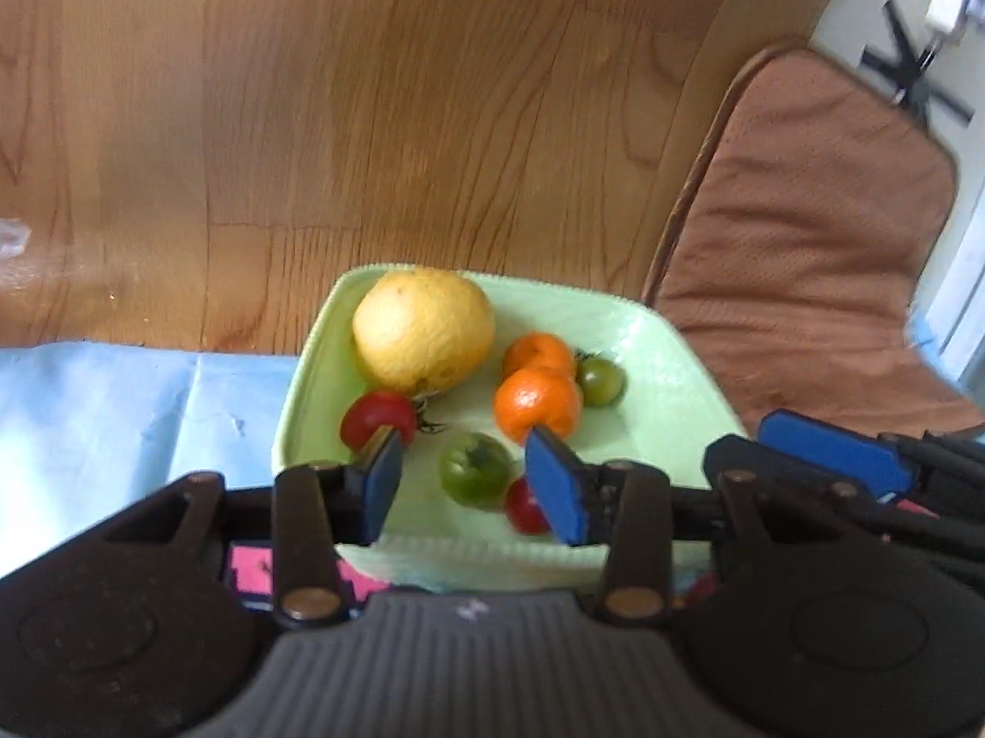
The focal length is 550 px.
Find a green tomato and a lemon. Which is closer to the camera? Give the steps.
Green tomato: at (477, 468), depth ≈ 20.4 cm
Lemon: at (423, 329), depth ≈ 22.8 cm
Comparison: 20.4 < 22.8
Closer: green tomato
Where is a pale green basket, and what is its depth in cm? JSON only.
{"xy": [440, 545], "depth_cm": 13.4}
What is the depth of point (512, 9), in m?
0.24
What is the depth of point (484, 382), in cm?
27.7
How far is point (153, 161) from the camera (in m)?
0.25
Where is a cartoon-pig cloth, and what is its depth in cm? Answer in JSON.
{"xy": [11, 451], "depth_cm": 16.7}
